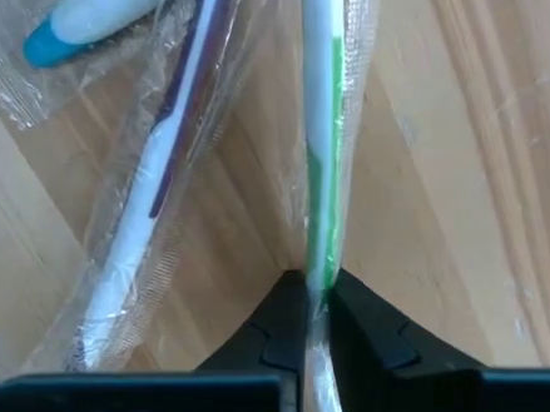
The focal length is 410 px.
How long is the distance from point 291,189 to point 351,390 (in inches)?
1.78

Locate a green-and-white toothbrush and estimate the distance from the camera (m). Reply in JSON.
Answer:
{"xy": [320, 164], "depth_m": 0.092}

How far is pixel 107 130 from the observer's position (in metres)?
0.095

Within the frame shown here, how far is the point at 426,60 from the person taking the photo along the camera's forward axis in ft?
0.306

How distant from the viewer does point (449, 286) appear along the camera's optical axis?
10.7cm

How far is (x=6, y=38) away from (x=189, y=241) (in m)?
0.060

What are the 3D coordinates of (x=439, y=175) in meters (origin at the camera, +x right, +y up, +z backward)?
(0.041, 0.007, -0.100)

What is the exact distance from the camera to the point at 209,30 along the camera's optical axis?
88 mm

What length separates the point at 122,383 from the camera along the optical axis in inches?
1.34

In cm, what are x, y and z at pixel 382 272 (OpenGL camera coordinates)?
(2.8, -1.7, -10.6)

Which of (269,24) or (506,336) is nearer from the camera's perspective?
(269,24)

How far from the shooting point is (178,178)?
0.098 metres

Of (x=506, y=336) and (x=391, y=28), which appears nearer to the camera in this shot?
(x=391, y=28)

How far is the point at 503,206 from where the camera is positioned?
0.335 feet

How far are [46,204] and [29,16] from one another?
42mm

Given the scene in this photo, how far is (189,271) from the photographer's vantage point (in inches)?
4.03

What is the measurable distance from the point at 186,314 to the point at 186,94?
0.180 feet
